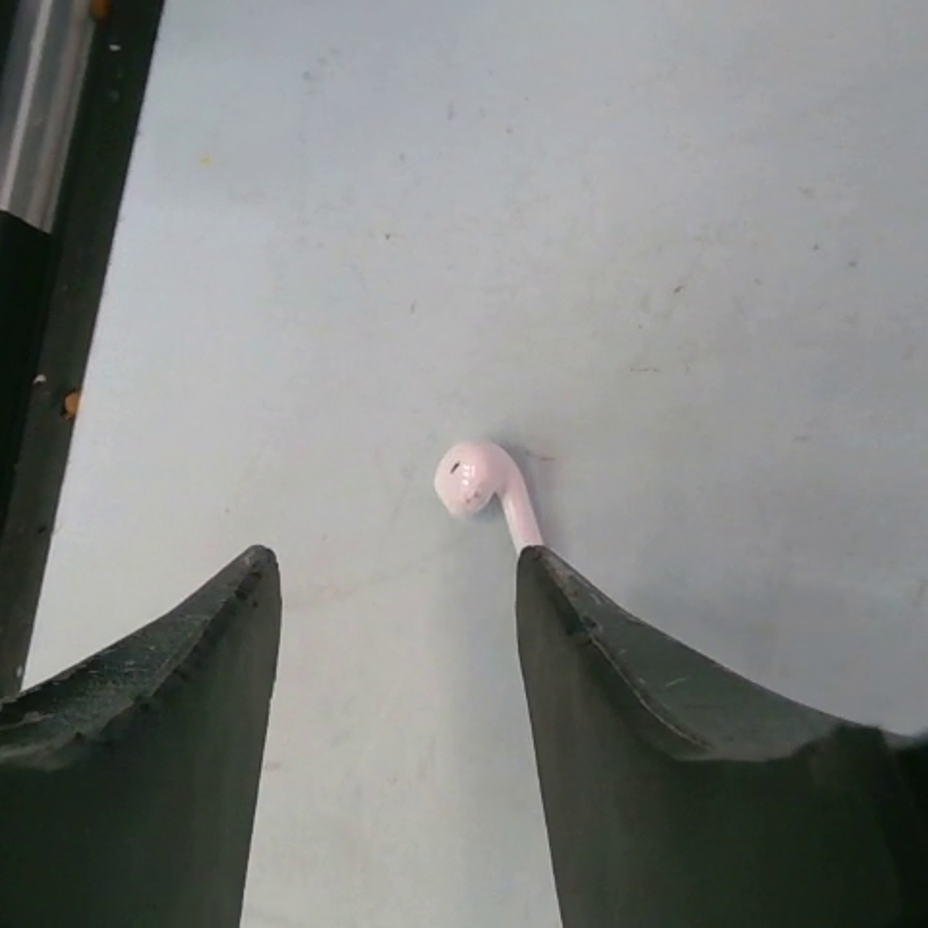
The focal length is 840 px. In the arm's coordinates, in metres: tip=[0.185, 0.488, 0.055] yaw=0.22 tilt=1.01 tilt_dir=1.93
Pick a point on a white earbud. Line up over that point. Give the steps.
White earbud: pixel (478, 474)
Where the gripper would land: (438, 562)
Offset right in the image ≈ 0.010 m
Offset up in the image ≈ 0.019 m
Image right, in the arm's axes = (cos(yaw), sin(yaw)) = (cos(0.22), sin(0.22)) = (0.976, 0.218)
Image up, in the arm's axes = (-sin(yaw), cos(yaw)) = (-0.218, 0.976)
Move = offset right × image right + offset up × image up = 0.010 × (0.976, 0.218) + 0.019 × (-0.218, 0.976) = (0.006, 0.021) m
Target = tip + move = (0.185, 0.488) + (0.006, 0.021) = (0.191, 0.509) m
Length of the move = √(0.006² + 0.021²) = 0.022 m
Lined up to begin with (within 0.02 m)? 0.022 ≥ 0.02, so no
